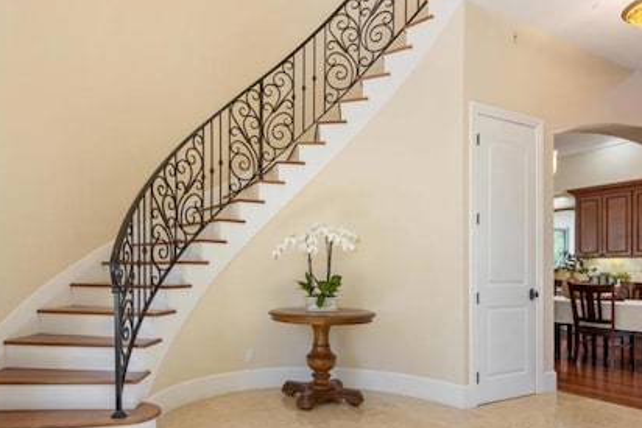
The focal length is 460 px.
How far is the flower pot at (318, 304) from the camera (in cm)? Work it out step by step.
Endpoints: (305, 303), (337, 303)
Actual size ≈ 28.3 cm
Apparent size = 337 - 305 = 32 px
Distance from the camera = focal length * actual size / apparent size = 460 * 28.3 / 32 = 406.8 cm
